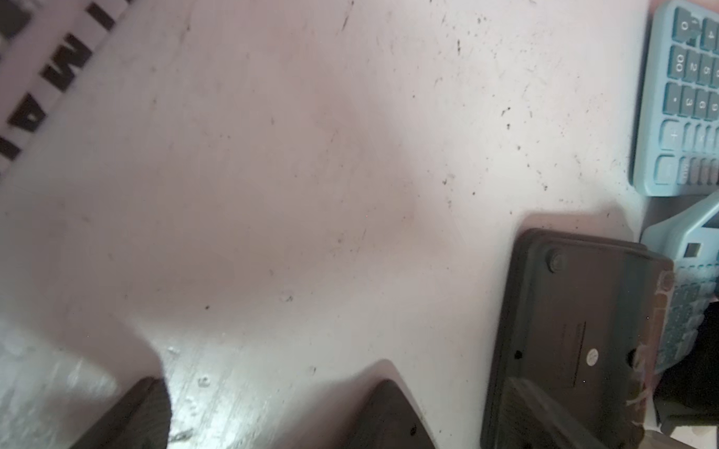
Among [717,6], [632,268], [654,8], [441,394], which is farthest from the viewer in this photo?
[717,6]

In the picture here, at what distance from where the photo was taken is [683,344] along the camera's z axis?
0.31m

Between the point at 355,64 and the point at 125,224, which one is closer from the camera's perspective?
the point at 125,224

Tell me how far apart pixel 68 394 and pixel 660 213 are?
363 mm

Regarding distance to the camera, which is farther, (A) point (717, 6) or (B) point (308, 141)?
(A) point (717, 6)

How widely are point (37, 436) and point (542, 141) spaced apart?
21.8 cm

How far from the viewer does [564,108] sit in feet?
0.62

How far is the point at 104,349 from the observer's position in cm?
9.2

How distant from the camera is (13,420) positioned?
3.32 inches

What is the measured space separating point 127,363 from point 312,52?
0.325 feet

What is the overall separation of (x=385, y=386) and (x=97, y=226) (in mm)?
111

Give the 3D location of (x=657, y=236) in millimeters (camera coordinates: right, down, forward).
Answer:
(211, 7, 254)

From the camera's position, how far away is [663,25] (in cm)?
21.6

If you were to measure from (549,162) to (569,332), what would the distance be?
8.5 centimetres

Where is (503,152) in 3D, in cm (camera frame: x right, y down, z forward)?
(6.8, -3.2, 16.7)

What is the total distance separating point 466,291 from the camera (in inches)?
6.64

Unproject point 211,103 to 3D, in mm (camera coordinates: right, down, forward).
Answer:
(-41, -32, 95)

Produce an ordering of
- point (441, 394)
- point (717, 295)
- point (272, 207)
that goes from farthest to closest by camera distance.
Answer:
point (717, 295)
point (441, 394)
point (272, 207)

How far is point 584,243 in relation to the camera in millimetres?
189

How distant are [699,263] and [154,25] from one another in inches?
14.62

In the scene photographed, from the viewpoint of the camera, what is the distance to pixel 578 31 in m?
0.18

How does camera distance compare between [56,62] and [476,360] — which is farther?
[476,360]

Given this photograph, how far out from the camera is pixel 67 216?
8.3 centimetres
